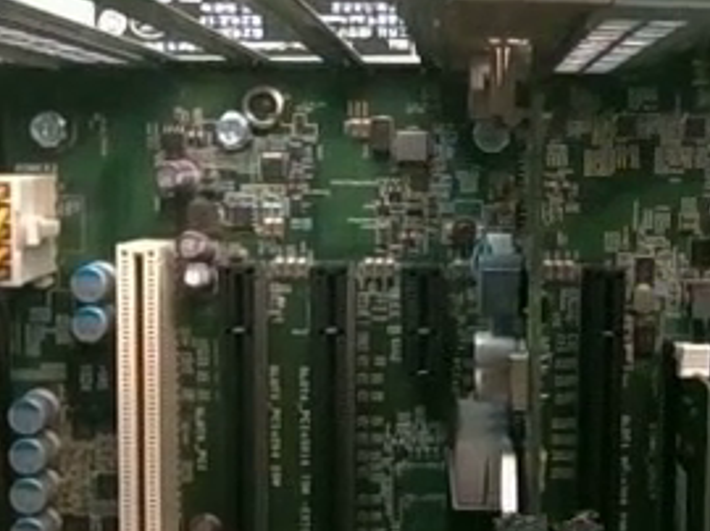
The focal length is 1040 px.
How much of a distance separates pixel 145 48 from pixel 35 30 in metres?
0.038

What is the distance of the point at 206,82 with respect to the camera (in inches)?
9.45

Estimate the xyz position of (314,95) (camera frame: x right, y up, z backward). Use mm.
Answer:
(-9, 39, -238)

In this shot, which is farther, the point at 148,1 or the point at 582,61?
the point at 582,61

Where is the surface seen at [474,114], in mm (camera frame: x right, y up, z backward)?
(22, 28, -188)

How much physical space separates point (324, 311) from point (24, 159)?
7.7 centimetres

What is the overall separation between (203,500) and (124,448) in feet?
0.078

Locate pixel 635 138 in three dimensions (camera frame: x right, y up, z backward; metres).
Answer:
(0.064, 0.029, -0.231)

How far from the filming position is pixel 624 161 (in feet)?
0.759

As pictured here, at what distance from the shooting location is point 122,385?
234 millimetres

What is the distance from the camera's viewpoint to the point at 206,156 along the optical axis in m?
0.242

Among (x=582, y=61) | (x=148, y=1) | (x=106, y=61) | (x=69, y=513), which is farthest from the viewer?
(x=69, y=513)

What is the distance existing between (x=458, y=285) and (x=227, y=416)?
0.061 m

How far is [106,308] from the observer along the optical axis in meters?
0.243

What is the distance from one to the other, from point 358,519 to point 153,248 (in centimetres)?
7.8

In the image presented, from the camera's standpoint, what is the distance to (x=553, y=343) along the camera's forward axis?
0.778 feet

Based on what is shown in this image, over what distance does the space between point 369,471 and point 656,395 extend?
0.226 feet

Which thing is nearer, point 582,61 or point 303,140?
point 582,61

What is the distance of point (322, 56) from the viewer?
21.2cm

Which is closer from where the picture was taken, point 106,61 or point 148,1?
point 148,1

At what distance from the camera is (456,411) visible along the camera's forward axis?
0.240 meters

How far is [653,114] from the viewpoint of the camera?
0.753 feet

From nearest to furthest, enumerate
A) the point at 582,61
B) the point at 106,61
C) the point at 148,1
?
the point at 148,1
the point at 582,61
the point at 106,61
